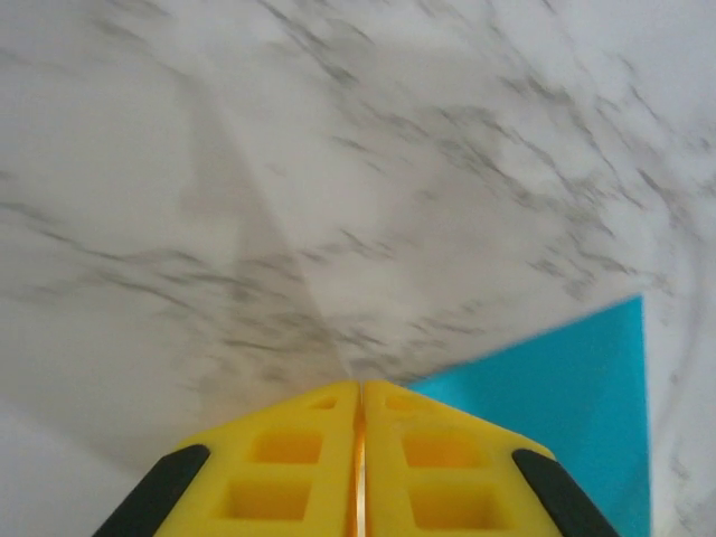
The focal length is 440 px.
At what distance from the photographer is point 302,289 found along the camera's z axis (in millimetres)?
86

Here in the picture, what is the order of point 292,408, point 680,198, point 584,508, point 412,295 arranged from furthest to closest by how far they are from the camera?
point 680,198
point 412,295
point 292,408
point 584,508

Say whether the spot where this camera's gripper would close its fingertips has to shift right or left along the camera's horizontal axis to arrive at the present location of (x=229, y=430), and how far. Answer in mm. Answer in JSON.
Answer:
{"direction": "left", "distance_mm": 21}

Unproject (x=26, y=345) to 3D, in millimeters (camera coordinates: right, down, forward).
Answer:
(-51, 12, 67)

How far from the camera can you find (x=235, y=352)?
81 mm

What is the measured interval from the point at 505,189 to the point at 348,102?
0.045 m

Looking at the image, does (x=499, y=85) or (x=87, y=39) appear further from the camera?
(x=499, y=85)

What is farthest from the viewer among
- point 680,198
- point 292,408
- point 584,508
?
point 680,198

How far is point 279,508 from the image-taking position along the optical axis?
59 millimetres

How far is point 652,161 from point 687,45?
0.127 feet

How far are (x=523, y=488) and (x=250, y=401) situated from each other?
0.166 ft

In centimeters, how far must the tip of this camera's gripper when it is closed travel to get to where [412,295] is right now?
2.6

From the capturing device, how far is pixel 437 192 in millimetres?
98

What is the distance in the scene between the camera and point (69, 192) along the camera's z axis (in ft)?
0.221

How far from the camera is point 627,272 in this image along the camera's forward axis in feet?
0.434

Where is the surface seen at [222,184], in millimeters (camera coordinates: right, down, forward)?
(-24, -15, 78)

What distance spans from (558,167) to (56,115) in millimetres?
110

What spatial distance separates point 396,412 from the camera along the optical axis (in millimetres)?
75

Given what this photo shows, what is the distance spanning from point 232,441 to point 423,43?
0.085 metres

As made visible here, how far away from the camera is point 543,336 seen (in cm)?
11.8

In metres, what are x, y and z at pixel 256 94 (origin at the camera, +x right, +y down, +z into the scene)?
(-0.018, -0.031, 0.079)

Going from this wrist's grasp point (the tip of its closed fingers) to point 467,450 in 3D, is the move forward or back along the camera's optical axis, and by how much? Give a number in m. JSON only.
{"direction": "back", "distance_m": 0.028}

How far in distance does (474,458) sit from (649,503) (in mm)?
133

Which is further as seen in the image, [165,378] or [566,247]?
[566,247]

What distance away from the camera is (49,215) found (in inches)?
2.62

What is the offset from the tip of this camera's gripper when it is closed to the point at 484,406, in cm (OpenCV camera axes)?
(3.2, 0.6, 1.6)

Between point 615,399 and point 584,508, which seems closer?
point 584,508
